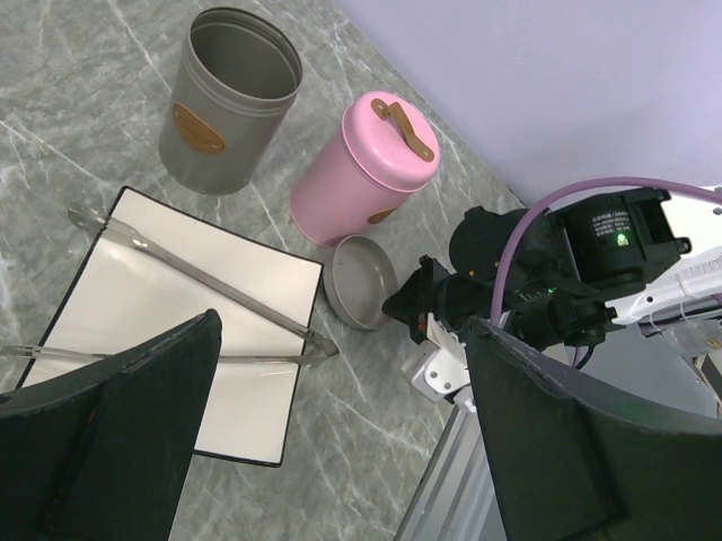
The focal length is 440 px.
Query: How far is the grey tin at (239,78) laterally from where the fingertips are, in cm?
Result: left by 12.2 cm
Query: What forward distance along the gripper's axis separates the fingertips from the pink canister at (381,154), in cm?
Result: approximately 26.3 cm
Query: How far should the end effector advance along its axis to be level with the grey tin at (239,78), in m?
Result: approximately 0.359 m
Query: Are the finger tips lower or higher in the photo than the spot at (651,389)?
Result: higher
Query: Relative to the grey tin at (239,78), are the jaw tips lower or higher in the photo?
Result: lower
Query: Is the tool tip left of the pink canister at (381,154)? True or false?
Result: true
